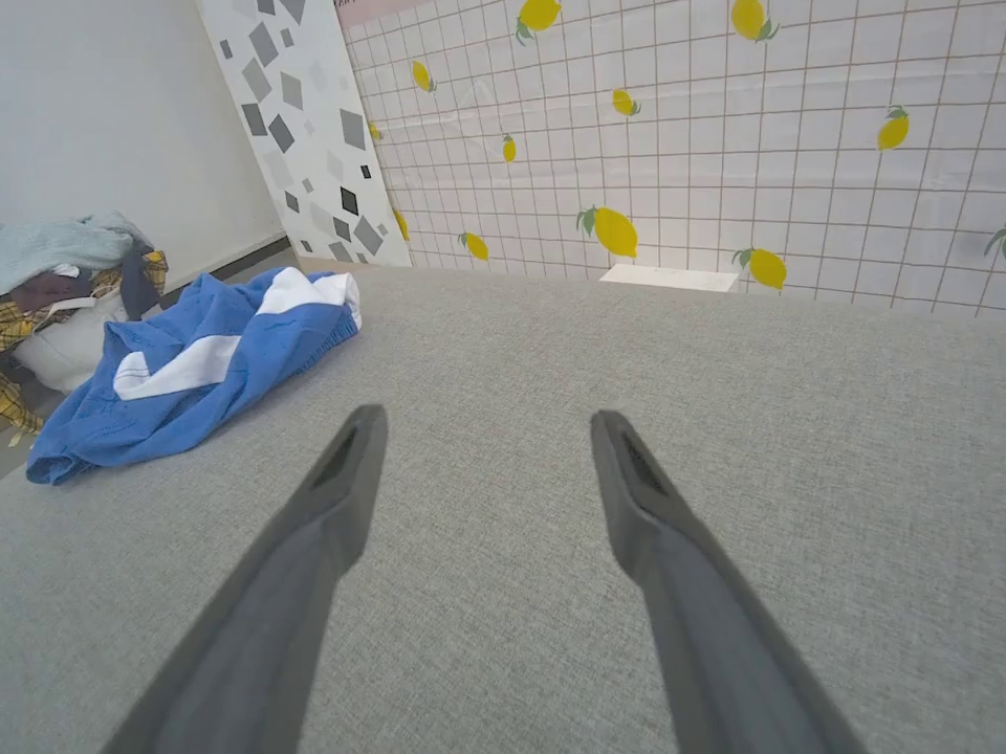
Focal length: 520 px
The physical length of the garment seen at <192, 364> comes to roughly 25 centimeters.
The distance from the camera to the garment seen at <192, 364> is 35 centimeters.
